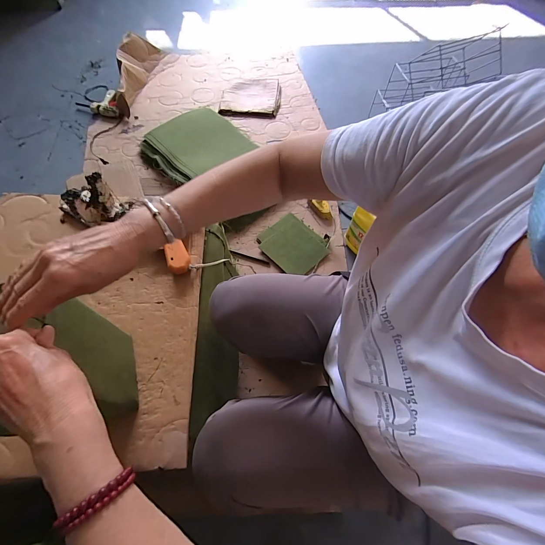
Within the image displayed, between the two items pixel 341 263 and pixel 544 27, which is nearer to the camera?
pixel 341 263

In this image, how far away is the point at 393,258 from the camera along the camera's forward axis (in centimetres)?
28.7

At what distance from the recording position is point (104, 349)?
0.430 meters

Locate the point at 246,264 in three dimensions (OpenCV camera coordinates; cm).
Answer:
(-9.0, -2.7, 97.1)

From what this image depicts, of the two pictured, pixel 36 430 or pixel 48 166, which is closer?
pixel 36 430

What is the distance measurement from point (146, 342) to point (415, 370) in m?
0.473

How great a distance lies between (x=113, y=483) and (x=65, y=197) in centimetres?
56.7

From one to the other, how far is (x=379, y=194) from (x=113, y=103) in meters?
1.547

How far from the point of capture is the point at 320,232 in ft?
3.481

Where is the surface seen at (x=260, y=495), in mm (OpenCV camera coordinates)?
(-15, 278, 347)

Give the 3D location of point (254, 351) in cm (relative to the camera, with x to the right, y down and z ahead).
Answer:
(-3.1, 13.9, 49.1)

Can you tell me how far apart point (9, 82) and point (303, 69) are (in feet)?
4.924

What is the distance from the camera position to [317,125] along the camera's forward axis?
129.7 centimetres

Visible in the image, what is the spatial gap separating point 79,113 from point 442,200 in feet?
5.538

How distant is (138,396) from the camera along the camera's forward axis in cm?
49.9

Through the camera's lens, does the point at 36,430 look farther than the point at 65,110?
No

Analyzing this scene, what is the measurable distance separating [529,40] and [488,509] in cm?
256.0

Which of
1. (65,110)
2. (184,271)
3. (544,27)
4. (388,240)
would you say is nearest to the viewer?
(388,240)

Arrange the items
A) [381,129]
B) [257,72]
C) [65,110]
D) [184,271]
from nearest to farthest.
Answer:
[381,129] < [184,271] < [65,110] < [257,72]

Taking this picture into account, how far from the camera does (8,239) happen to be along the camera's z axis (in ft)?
2.040

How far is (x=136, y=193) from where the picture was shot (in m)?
1.093

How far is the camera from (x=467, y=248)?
21.8 cm

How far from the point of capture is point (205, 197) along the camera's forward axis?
339mm
